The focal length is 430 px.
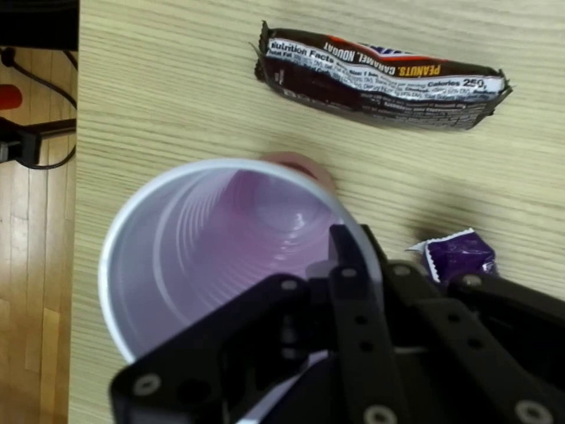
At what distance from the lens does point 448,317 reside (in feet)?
0.324

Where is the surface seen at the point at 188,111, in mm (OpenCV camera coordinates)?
(-58, -62, 266)

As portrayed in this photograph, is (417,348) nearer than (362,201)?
Yes

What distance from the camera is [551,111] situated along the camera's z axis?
227 millimetres

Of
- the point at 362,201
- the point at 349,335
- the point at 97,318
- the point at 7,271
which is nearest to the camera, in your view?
the point at 349,335

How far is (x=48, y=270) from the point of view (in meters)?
1.341

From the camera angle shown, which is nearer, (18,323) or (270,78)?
(270,78)

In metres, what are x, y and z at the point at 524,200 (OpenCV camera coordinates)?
(0.133, -0.006, 0.241)

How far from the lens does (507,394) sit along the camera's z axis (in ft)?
0.242

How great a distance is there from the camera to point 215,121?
264 millimetres

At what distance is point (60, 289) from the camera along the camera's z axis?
1352 mm

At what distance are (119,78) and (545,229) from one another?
10.49 inches

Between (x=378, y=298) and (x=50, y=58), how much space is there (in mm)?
1261

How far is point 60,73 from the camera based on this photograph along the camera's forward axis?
1.127m

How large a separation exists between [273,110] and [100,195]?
0.444ft

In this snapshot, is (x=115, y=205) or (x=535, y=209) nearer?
(x=535, y=209)

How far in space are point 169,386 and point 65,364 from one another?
159.3 centimetres

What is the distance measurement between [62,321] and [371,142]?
4.689 feet

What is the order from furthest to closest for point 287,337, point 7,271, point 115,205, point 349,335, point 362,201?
point 7,271
point 115,205
point 362,201
point 287,337
point 349,335

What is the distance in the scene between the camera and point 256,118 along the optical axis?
25.8cm

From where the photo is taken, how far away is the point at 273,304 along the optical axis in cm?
11.1

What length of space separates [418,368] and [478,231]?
7.14 inches

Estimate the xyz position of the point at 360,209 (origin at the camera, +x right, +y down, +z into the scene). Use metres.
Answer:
(0.047, -0.002, 0.261)
